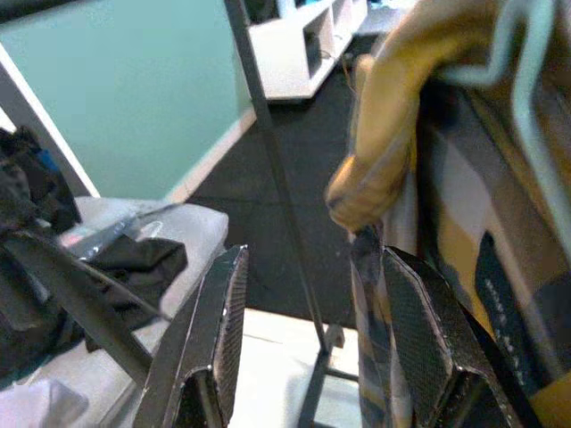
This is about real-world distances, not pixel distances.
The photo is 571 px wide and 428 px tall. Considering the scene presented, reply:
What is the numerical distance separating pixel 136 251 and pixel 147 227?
97 mm

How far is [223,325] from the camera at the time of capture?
76mm

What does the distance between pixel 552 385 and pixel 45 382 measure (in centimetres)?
50.1

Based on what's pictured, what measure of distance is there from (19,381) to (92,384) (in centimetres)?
13.2

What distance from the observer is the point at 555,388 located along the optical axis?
0.080m

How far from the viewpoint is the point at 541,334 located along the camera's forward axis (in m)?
0.083

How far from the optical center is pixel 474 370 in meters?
0.066

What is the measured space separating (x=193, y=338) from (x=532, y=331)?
0.079 metres

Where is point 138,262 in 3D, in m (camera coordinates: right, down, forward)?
(-0.302, 0.114, 0.736)

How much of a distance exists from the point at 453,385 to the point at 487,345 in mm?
12

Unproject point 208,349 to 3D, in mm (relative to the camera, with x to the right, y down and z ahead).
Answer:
(-15, 28, 70)

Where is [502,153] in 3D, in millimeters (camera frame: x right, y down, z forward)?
(54, -13, 89)

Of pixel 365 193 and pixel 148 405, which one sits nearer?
pixel 148 405

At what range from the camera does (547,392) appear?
80mm

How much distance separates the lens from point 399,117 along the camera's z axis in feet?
0.329

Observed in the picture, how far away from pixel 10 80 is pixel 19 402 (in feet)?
2.839

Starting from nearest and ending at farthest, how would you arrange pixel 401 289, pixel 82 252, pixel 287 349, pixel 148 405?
pixel 148 405 < pixel 401 289 < pixel 82 252 < pixel 287 349

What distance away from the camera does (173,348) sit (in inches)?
2.89

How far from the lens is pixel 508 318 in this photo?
9.4 cm

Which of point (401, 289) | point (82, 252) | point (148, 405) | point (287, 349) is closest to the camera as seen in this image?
point (148, 405)

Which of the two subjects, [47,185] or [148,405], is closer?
[148,405]

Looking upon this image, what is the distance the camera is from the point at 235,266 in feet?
0.314

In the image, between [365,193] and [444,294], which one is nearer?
[444,294]
